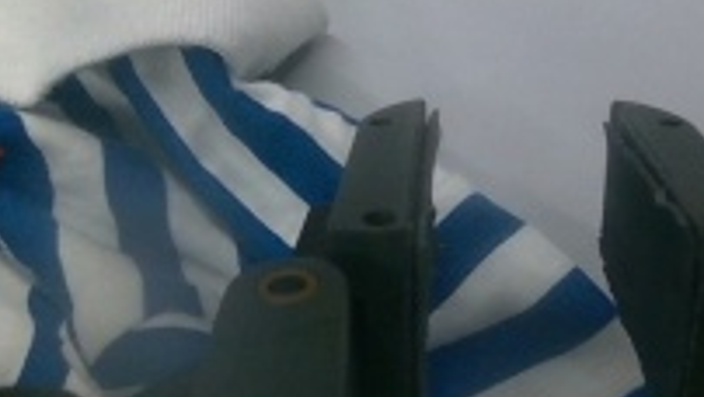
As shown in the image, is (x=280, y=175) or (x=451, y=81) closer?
(x=280, y=175)

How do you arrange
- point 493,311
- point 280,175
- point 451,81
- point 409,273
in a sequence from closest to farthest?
1. point 409,273
2. point 493,311
3. point 280,175
4. point 451,81

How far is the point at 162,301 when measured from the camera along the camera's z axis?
0.11 metres

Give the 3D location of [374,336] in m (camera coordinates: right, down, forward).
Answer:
(0.003, 0.013, 0.076)

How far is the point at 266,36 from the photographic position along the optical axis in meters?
0.13

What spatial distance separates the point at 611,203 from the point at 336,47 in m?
0.07

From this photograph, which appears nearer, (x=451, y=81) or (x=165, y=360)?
(x=165, y=360)

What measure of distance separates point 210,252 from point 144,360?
1.8 centimetres

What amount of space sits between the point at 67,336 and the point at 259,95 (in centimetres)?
4.4

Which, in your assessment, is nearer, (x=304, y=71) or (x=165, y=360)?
(x=165, y=360)

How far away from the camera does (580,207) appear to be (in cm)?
12.4

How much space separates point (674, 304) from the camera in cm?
7.5

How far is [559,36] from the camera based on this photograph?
13.7 cm

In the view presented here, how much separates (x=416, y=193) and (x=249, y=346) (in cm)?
2.5

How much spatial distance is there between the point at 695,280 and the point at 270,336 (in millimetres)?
40

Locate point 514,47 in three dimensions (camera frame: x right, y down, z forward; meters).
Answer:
(0.031, -0.029, 0.139)

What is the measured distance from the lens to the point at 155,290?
0.11m

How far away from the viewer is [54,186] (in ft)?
0.40

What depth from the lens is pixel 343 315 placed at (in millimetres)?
67

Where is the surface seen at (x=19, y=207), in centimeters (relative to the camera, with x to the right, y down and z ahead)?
(-4.8, 0.1, 11.9)

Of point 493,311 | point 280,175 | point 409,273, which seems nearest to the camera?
point 409,273

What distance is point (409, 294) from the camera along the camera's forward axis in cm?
7.5

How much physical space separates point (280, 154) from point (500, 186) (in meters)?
0.04
